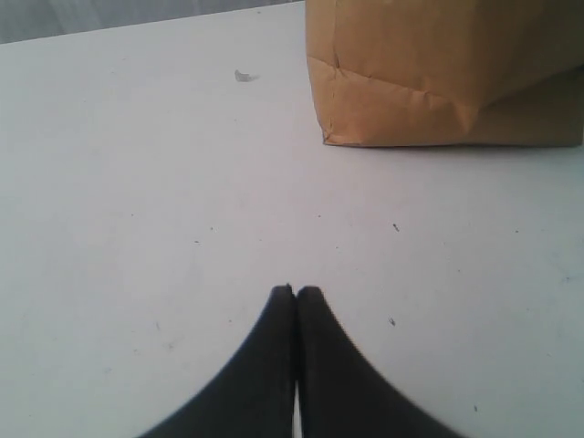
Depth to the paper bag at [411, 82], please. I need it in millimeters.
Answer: 293
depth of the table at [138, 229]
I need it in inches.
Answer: 12.0
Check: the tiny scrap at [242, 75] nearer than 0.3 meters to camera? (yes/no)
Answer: No
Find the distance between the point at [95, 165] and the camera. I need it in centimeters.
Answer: 37.0
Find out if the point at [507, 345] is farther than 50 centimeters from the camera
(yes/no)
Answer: No
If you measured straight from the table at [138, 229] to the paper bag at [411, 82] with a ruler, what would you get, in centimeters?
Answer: 20.6
